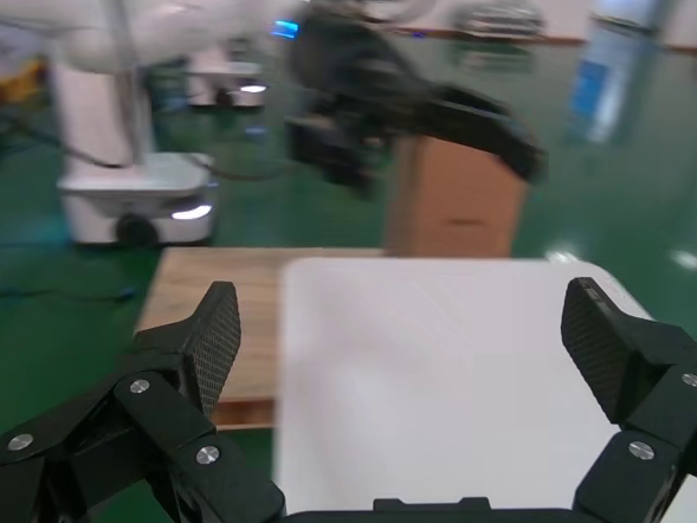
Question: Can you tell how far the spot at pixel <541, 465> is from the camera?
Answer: It's 21.3in away.

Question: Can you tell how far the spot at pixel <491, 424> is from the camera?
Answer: It's 23.1in away.

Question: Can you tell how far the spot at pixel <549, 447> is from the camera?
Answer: It's 21.9in away.

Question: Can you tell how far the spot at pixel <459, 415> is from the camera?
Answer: It's 23.5in away.

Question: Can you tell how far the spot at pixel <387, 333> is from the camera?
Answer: It's 28.1in away.

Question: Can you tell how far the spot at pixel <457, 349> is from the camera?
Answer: It's 27.1in away.

